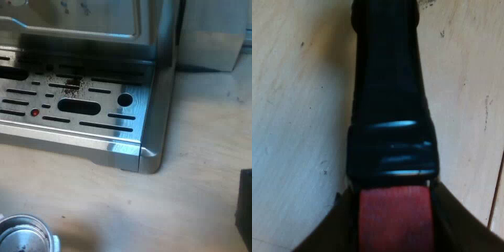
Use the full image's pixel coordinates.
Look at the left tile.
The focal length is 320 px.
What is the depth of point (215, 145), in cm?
41.8
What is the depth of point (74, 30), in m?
0.225
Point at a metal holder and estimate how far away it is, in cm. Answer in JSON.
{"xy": [20, 239], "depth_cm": 28.0}
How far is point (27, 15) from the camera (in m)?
0.220
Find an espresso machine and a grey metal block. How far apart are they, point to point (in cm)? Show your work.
Espresso machine: at (159, 94), depth ≈ 39.8 cm
Grey metal block: at (211, 37), depth ≈ 40.2 cm
Offset in the image plane ≈ 9.7 cm
Depth offset = 40.2 - 39.8 = 0.4 cm
Distance = √(offset in the image plane² + depth offset²) = √(9.7² + 0.4²) = 9.7 cm
